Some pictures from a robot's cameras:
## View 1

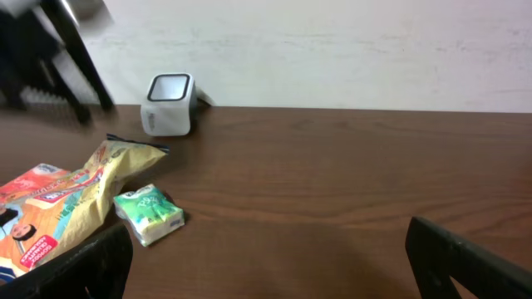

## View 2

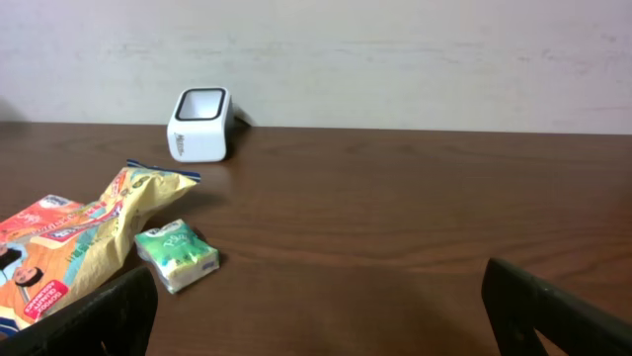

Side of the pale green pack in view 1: left.
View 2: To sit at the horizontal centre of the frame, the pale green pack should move right.
